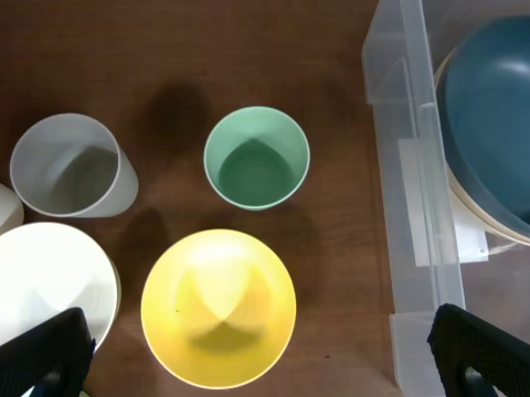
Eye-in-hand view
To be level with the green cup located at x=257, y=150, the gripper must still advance 10 in.
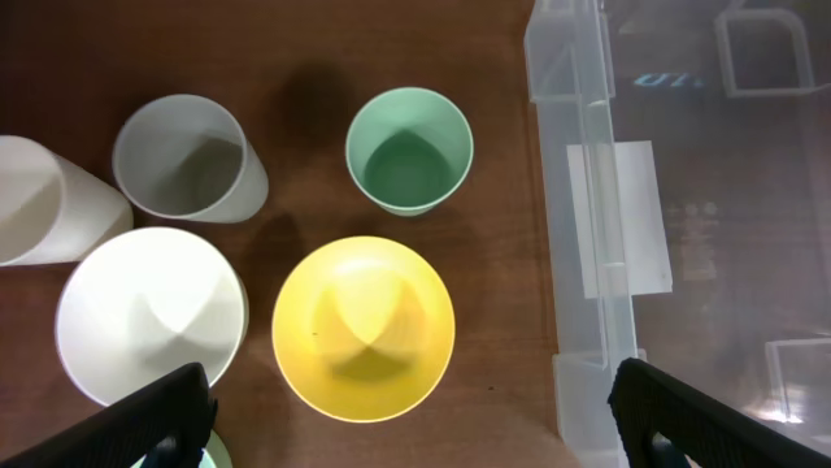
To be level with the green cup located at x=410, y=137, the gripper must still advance 10 in.
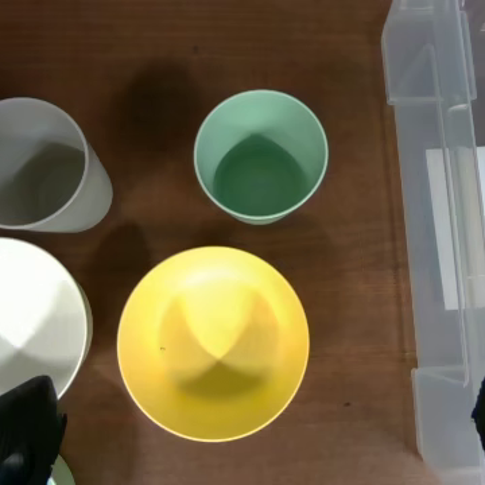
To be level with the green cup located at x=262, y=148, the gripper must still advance 10 in.
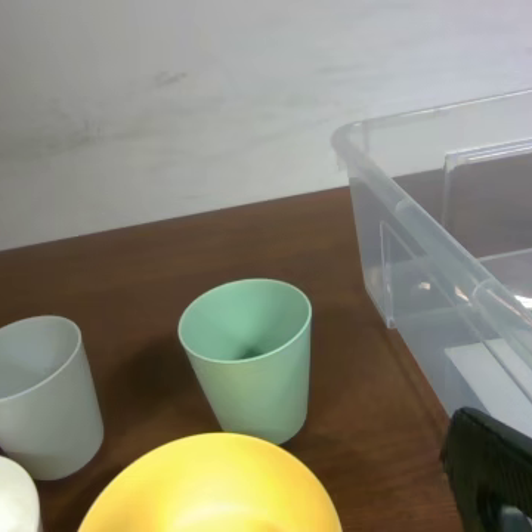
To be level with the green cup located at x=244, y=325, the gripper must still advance 8 in.
